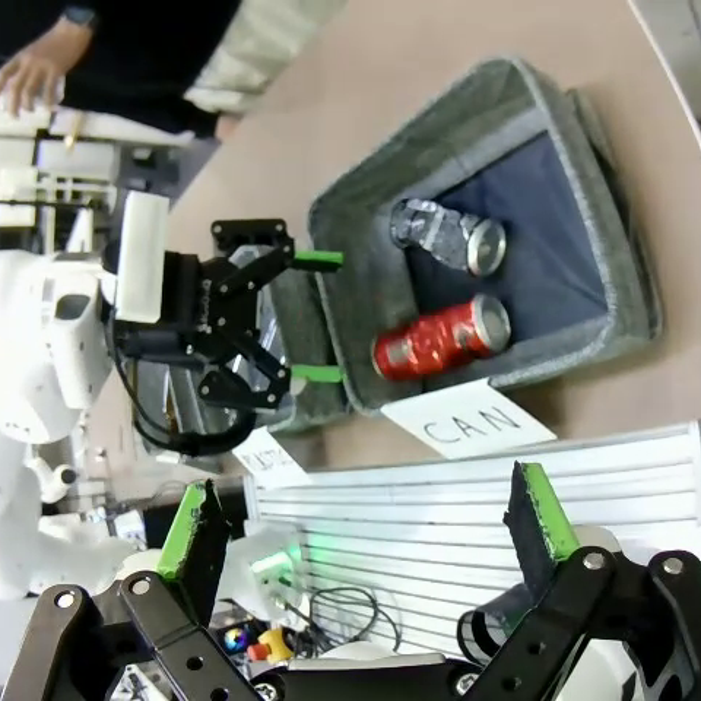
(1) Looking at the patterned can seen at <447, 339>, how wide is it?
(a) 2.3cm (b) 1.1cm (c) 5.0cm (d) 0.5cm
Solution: c
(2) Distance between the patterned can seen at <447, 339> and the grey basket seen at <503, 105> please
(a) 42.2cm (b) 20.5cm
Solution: b
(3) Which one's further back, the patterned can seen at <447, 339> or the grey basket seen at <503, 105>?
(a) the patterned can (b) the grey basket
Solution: a
